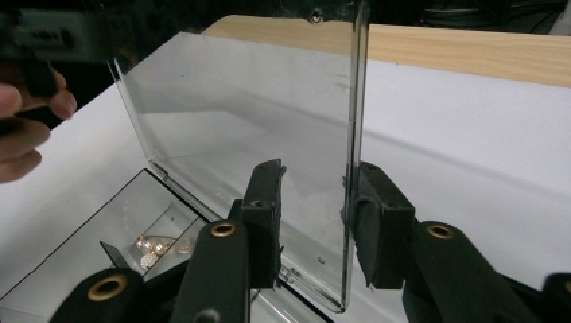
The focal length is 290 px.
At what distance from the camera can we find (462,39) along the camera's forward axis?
0.31 m

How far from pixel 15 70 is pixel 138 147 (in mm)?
145

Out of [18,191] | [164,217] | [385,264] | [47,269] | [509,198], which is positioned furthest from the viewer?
[18,191]

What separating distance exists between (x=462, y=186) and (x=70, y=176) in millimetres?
392

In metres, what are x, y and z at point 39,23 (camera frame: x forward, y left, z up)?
(0.150, 0.126, 0.071)

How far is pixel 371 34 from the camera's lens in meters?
0.37

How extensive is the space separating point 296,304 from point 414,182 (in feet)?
0.36

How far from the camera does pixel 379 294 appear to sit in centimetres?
16.1

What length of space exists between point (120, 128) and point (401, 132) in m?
0.34

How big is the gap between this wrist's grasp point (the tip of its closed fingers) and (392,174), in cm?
11.5

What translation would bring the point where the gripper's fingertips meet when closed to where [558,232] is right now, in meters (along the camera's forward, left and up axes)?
(0.041, -0.135, -0.031)

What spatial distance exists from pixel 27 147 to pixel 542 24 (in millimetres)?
1788

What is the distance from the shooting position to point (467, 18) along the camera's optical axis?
1.44 metres

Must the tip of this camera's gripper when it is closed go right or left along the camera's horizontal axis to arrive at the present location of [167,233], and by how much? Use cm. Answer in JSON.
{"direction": "left", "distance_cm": 10.4}

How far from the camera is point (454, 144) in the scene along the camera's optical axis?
20.6cm

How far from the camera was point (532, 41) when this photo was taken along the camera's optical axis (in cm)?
27.4

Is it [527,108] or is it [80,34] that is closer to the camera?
[80,34]

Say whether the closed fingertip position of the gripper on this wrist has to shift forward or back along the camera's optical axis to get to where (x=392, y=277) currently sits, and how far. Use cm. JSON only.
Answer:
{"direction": "back", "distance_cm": 3.8}

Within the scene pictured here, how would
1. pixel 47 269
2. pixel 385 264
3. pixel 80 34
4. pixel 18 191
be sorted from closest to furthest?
pixel 385 264
pixel 80 34
pixel 47 269
pixel 18 191

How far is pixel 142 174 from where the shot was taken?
8.71 inches

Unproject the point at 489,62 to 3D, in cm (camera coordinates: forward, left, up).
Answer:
(27.5, -19.4, 9.4)

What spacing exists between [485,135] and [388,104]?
0.08 metres

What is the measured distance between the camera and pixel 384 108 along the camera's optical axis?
0.25m

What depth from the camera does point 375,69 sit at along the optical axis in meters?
0.29

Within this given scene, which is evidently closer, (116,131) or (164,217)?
(164,217)

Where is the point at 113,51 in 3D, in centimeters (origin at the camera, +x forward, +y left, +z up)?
(16.7, 9.8, 6.3)

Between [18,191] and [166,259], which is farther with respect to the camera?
[18,191]
